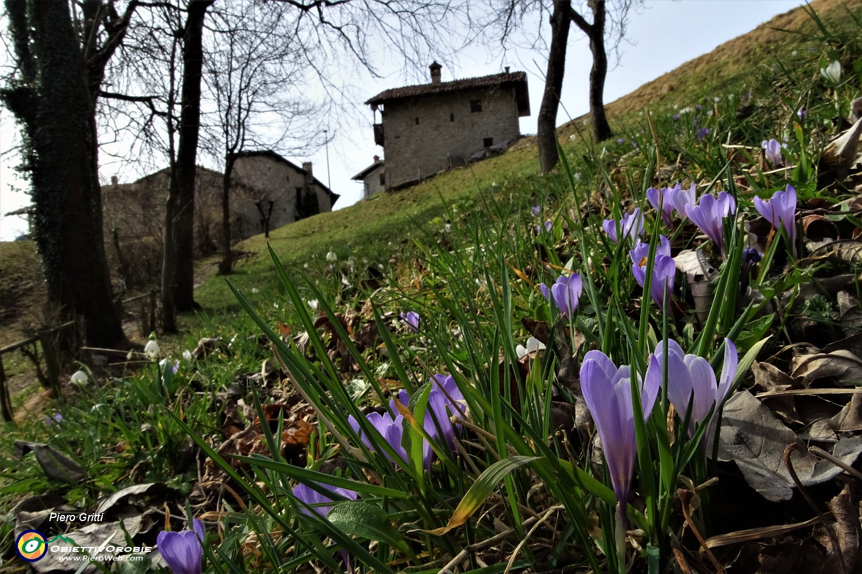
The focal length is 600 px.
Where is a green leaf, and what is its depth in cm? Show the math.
Location: (482, 490)
Edges: (436, 534), (523, 456)
Size in pixels = √((523 − 436)² + (534 − 456)²) = 117 px
True size ≈ 4.1 cm
Distance from the camera = focal length × true size / size in pixels = 600 × 4.1 / 117 = 21.0 cm
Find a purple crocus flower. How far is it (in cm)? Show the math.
Location: (616, 414)
Edges: (605, 354), (624, 506)
Size in pixels = √((624 − 605)² + (506 − 354)²) = 153 px
True size ≈ 5.3 cm
Distance from the camera = focal length × true size / size in pixels = 600 × 5.3 / 153 = 20.8 cm
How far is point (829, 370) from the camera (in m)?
0.236
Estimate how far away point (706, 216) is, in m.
0.264
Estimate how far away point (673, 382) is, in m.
0.209
